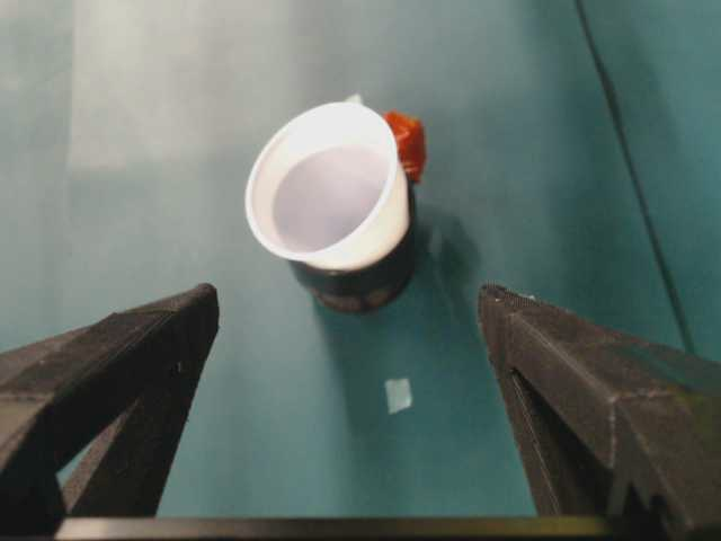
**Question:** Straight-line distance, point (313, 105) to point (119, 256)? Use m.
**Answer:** 0.152 metres

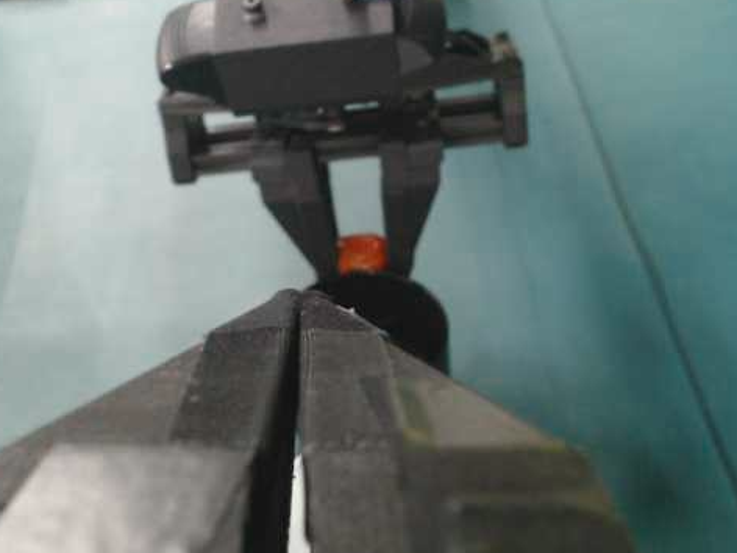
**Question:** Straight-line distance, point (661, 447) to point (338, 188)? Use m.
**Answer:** 0.244 metres

